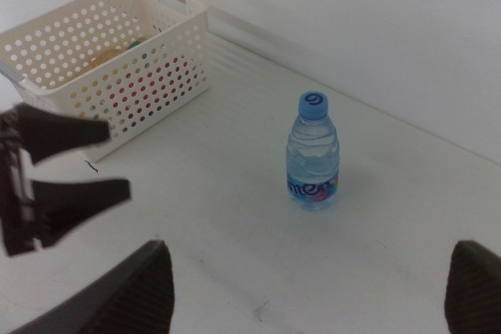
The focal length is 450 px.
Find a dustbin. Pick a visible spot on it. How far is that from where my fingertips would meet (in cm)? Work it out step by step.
Where the fingertips would meet: at (307, 278), depth ≈ 11.9 cm
Dustbin: at (175, 37), depth ≈ 62.3 cm
Ahead = object depth − fingertip depth = 62.3 − 11.9 = 50.4 cm
Right of the fingertips ≈ -15.1 cm
Down from the fingertips ≈ -19.7 cm
Total distance = √(ahead² + right² + down²) = √(50.4² + (-15.1)² + (-19.7)²) = 56.2 cm
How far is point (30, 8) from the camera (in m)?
0.941
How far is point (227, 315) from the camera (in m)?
0.487
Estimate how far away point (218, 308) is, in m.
0.492
